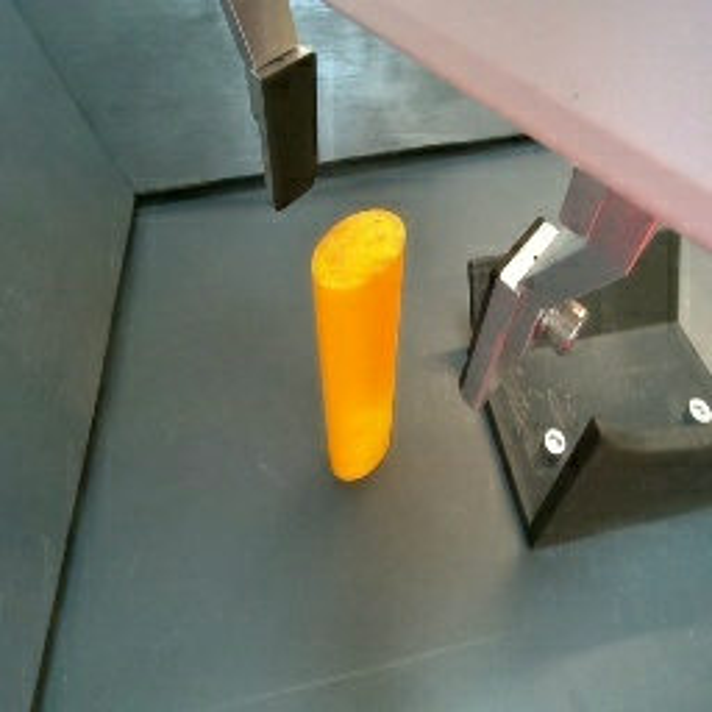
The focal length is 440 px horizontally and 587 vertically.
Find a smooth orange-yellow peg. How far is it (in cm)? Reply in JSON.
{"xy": [357, 268], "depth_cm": 13.8}
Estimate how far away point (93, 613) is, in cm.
18.8
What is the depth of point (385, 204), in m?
0.310
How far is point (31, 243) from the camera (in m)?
0.236
